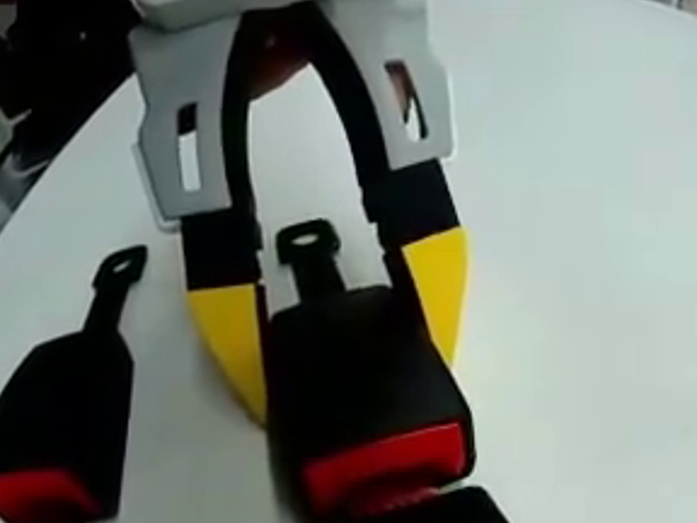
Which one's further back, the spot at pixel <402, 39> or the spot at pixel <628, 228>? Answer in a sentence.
That's the spot at pixel <628, 228>.
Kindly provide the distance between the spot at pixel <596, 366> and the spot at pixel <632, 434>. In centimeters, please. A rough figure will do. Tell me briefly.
About 3 cm apart.
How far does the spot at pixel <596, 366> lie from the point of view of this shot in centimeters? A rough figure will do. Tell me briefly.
16 cm, roughly.
